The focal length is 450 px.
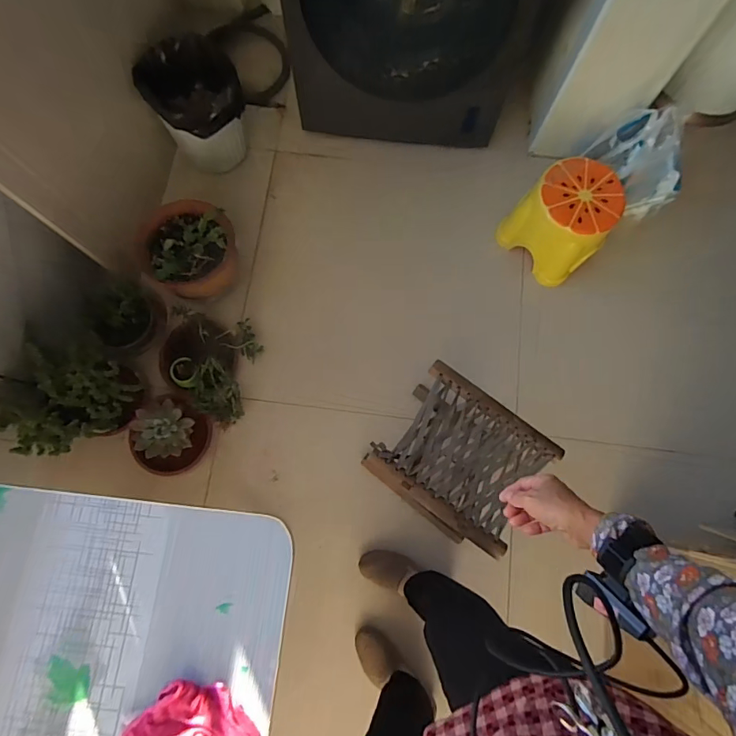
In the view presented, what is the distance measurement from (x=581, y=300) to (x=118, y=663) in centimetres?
138.1

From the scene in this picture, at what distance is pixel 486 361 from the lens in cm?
134.2

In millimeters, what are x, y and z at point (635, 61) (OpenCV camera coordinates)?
(667, -765, 1119)

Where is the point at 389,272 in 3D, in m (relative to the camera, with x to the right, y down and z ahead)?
(0.072, -0.316, 1.489)

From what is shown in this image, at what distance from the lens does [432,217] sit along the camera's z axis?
1468 mm

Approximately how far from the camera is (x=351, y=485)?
1.25 metres

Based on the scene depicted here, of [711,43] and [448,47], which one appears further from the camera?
[711,43]

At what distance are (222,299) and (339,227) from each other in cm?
44.5

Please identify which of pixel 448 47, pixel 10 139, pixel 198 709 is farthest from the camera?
pixel 448 47

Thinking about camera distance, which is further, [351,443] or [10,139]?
[351,443]

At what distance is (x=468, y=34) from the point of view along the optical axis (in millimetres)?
1079

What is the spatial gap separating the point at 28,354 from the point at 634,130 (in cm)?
158.8

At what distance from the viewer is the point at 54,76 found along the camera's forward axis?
101.9cm

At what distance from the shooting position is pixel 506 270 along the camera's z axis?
4.569 ft

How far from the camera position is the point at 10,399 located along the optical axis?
985mm

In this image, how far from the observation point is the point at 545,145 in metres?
1.42

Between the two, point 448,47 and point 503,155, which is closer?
point 448,47

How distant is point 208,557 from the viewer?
70.9cm

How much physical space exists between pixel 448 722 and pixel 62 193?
4.091 ft

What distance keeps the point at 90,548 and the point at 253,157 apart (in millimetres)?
1217

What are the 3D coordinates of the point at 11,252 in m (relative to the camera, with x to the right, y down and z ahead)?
(-0.787, -0.255, 0.991)

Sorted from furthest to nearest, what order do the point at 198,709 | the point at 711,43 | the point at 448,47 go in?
1. the point at 711,43
2. the point at 448,47
3. the point at 198,709

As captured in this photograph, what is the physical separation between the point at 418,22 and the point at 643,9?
51.0 centimetres
